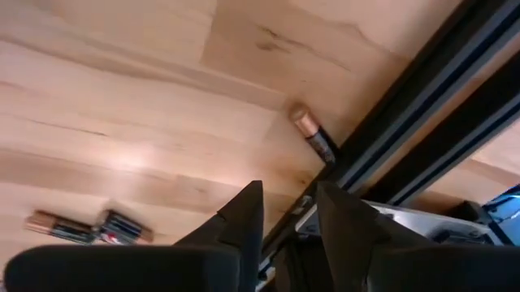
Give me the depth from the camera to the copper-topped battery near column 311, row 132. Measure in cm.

16.7 cm

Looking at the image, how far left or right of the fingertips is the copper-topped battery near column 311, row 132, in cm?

2.0 cm right

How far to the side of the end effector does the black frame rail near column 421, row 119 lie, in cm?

8.3 cm right

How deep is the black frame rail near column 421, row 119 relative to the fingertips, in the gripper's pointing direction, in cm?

5.6 cm

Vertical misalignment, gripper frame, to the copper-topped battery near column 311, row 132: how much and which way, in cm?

0.7 cm up

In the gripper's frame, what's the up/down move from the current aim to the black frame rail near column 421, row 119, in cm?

1.8 cm up

